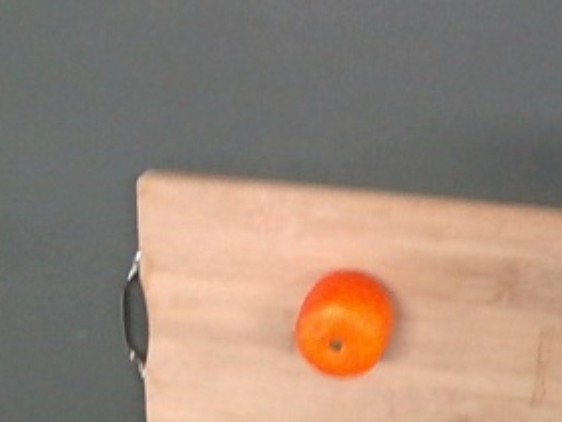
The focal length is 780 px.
Under 70 cm from the camera, the surface at (532, 87)? Reply YES or NO.
YES.
Now find how far the surface at (157, 13) is from the surface at (19, 420).
36.6 cm.
how far away is the surface at (494, 141) from the surface at (532, 87)
4.5 cm.
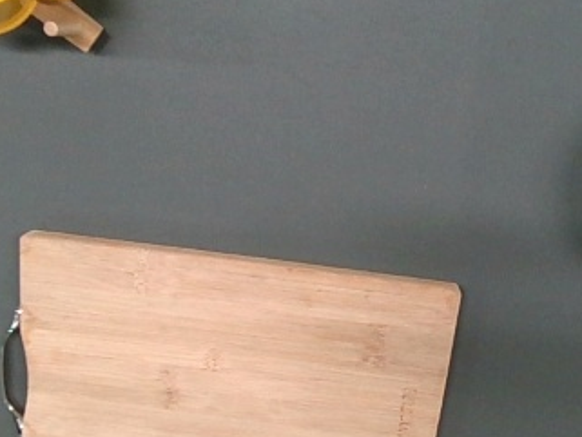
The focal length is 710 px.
Under 110 cm from the camera, the surface at (225, 390)? Reply YES or NO.
YES.
Now find how far the surface at (225, 390) is from the surface at (33, 140).
23.6 cm.
how far away is the surface at (314, 58) from the surface at (22, 120)
21.8 cm.
